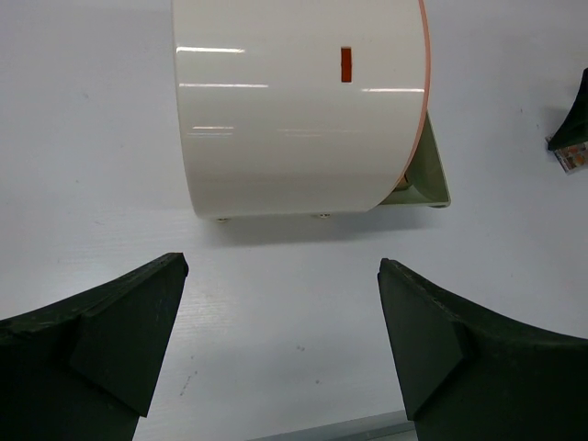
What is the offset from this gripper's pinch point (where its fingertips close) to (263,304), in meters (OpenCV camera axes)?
(-0.029, 0.075, 0.263)

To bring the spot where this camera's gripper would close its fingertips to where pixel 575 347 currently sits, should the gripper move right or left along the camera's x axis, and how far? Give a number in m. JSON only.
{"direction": "right", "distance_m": 0.045}

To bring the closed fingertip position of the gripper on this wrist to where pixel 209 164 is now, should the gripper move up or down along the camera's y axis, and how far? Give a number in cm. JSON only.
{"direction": "up", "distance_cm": 5.8}

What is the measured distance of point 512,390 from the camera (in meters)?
0.06

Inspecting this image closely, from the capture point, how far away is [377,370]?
16.40 inches

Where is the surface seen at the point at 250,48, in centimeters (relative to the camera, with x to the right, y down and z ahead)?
(-2.7, -10.8, 22.1)

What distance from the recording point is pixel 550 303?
49.0 cm

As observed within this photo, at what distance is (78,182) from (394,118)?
0.36 meters

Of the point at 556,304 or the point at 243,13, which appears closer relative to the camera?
the point at 243,13

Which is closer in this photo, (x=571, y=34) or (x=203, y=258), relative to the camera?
(x=203, y=258)

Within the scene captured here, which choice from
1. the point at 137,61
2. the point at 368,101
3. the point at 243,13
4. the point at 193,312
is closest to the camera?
the point at 243,13

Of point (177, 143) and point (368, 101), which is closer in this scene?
point (368, 101)

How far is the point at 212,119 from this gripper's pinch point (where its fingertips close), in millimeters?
125

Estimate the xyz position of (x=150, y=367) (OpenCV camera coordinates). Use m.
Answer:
(-0.046, 0.046, 0.115)

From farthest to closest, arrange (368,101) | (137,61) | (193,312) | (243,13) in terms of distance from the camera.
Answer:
(137,61) > (193,312) > (368,101) > (243,13)

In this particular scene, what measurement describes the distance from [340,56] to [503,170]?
0.42m

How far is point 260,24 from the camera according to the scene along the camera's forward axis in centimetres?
22.1

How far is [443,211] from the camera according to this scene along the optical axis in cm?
49.7

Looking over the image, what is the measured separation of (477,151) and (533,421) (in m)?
0.55

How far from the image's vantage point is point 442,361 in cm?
9.0

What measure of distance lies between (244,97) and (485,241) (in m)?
0.41

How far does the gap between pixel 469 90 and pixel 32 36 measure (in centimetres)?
62.6

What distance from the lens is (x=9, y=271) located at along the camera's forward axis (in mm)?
371

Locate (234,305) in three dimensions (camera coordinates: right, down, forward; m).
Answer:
(-0.067, 0.092, 0.406)

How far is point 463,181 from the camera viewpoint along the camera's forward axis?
519 millimetres

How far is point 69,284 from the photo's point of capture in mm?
379

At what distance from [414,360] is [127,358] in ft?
0.27
